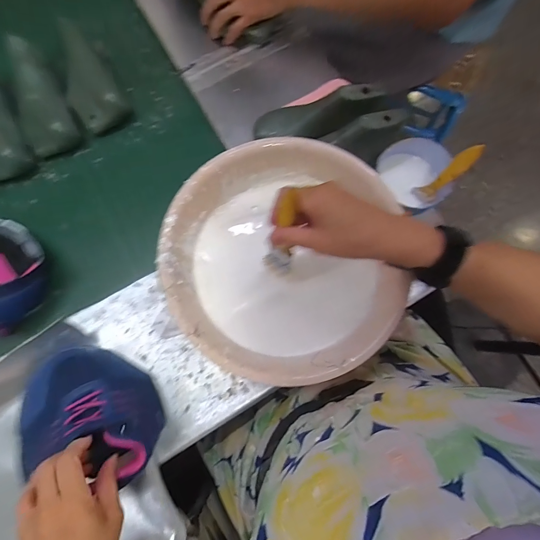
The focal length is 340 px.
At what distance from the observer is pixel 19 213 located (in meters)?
0.586

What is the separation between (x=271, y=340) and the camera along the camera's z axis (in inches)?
19.60

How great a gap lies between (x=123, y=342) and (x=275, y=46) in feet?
1.916

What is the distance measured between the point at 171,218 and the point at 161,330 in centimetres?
18.7

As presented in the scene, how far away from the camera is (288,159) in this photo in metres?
0.466

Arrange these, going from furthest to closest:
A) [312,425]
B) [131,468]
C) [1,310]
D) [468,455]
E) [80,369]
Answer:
[1,310] → [80,369] → [131,468] → [312,425] → [468,455]

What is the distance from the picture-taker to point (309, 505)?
0.250 m

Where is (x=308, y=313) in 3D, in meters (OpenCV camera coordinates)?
(0.056, 0.063, 0.486)

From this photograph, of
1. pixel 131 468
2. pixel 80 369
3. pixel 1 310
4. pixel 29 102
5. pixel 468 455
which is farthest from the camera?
pixel 29 102

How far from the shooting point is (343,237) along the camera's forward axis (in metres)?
0.313

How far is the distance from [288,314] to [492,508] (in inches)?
12.82

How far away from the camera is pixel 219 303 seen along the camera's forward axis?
0.500 meters

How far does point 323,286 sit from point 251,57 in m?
0.457

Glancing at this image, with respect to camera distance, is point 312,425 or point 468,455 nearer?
point 468,455

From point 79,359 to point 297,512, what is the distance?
0.359 m

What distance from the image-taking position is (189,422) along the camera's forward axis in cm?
48.8

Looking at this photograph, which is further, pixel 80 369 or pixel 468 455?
pixel 80 369

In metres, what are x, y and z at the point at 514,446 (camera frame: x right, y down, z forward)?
(0.153, 0.111, 0.211)

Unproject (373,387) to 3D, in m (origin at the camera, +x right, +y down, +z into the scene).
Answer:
(0.118, 0.133, 0.381)

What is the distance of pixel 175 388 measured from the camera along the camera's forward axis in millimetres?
504

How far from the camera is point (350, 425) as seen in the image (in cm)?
29.1

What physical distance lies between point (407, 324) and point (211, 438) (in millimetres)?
371
